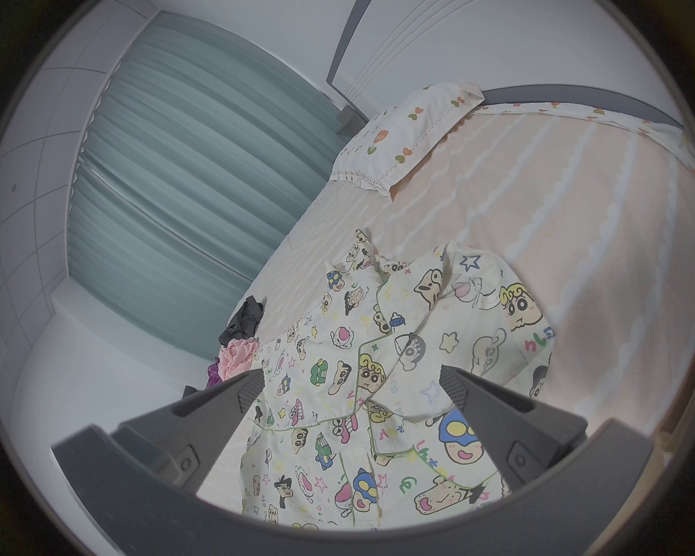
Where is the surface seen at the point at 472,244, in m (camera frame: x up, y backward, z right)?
(0.041, -0.202, 0.153)

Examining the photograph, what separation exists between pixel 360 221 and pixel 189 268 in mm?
1849

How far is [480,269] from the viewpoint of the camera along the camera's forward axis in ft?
0.527

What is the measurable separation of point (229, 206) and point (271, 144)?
0.595 metres

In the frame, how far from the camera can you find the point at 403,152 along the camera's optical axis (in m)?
0.368

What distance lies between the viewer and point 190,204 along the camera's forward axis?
3.927 feet

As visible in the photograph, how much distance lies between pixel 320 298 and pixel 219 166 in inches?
57.96

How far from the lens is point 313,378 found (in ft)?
0.972

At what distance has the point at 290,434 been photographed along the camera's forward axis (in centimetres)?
25.2

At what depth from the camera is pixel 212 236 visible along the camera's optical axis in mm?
1393

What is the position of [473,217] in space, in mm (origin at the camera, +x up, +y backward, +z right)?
(82, -216, 169)

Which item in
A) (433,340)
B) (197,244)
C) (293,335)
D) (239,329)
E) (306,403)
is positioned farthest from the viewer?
(197,244)

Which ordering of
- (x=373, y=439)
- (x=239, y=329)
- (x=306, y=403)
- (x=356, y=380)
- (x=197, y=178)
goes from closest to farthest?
(x=373, y=439) < (x=356, y=380) < (x=306, y=403) < (x=239, y=329) < (x=197, y=178)

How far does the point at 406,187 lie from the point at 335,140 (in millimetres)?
1294

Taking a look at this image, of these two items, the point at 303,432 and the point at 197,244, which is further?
the point at 197,244

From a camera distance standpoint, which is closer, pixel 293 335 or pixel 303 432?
pixel 303 432

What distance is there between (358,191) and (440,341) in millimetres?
535

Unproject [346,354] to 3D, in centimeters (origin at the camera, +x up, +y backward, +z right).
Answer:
(-11.2, -26.2, -0.2)

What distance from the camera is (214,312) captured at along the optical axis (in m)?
1.784

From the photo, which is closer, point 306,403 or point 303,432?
point 303,432

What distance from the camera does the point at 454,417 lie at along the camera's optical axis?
10.2cm

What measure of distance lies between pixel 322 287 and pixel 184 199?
162.1cm

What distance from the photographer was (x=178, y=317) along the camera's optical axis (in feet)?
5.531
